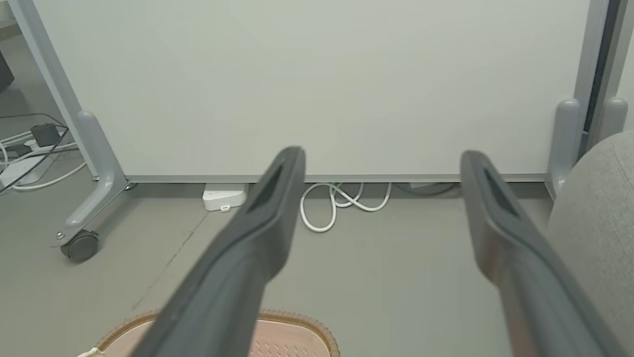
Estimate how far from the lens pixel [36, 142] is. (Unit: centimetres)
134.8 centimetres
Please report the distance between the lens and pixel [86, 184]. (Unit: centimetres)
114.8 centimetres
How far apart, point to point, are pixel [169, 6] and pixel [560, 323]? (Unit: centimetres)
78.2 centimetres
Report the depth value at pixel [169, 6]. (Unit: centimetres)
70.9 centimetres
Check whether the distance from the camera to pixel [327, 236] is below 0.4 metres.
no
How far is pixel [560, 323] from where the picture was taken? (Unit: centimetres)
5.9 centimetres
